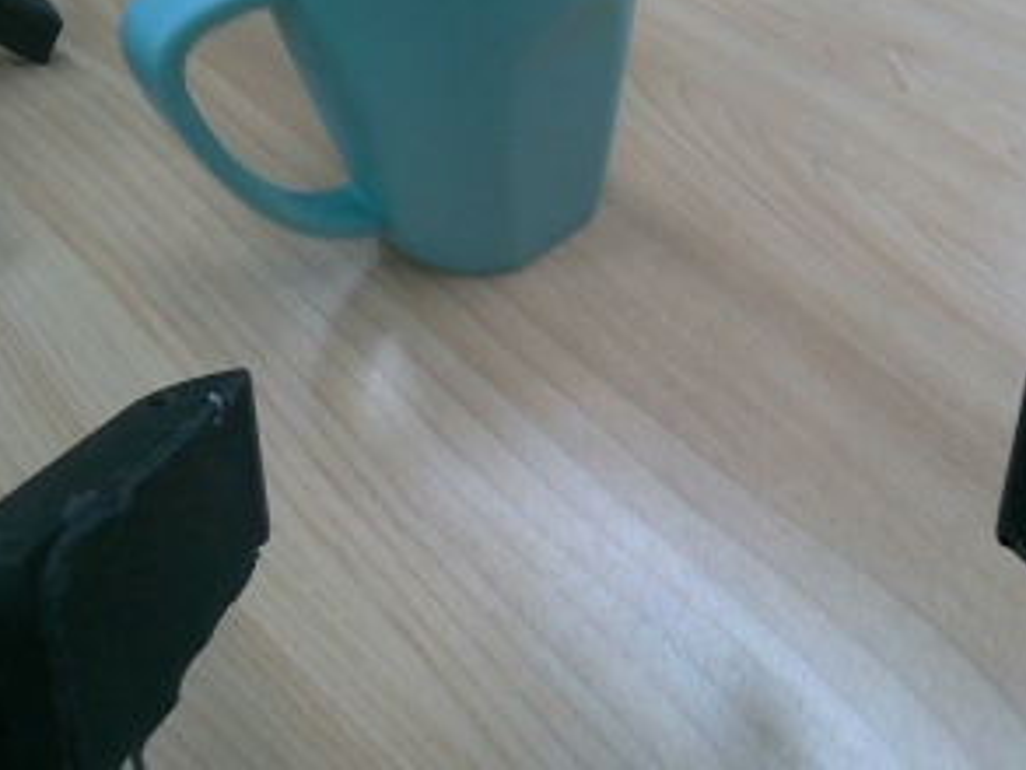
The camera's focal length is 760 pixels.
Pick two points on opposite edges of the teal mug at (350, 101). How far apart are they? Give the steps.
Actual size ≈ 10.1 cm
Opposite edges: (152, 101), (618, 101)
Apparent size = 618 − 152 = 466 px
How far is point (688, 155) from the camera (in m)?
0.238
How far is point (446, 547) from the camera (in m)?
0.173
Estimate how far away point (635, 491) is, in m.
0.179
